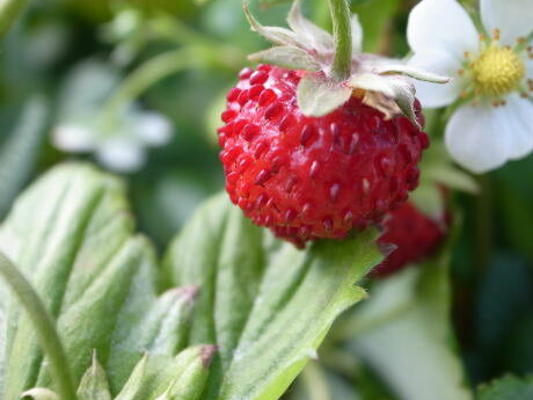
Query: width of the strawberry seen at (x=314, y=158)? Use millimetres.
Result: 15 mm
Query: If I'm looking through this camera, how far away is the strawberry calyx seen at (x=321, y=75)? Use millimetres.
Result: 81 mm
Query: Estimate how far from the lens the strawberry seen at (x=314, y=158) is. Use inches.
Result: 3.2 in
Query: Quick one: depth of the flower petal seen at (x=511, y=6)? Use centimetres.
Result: 8.9 cm
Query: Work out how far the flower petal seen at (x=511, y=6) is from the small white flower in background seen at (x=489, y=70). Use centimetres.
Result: 0.5 cm
